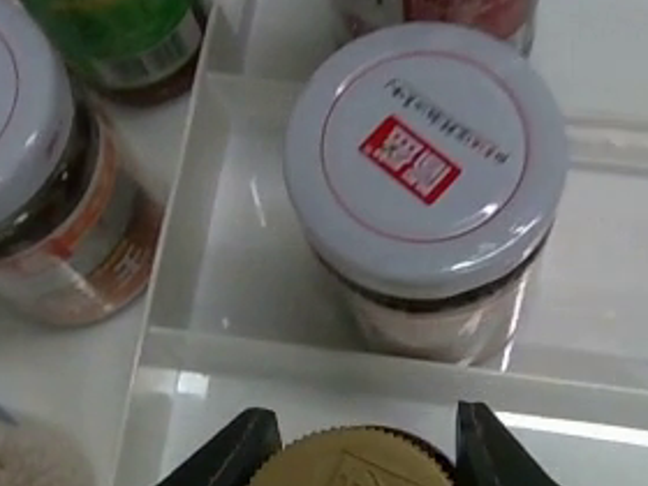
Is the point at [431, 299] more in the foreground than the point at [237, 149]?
yes
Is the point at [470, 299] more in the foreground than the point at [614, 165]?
yes
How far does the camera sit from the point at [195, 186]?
28.1 centimetres
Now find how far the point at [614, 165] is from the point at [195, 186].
13.3 centimetres
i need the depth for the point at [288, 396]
27.9 centimetres
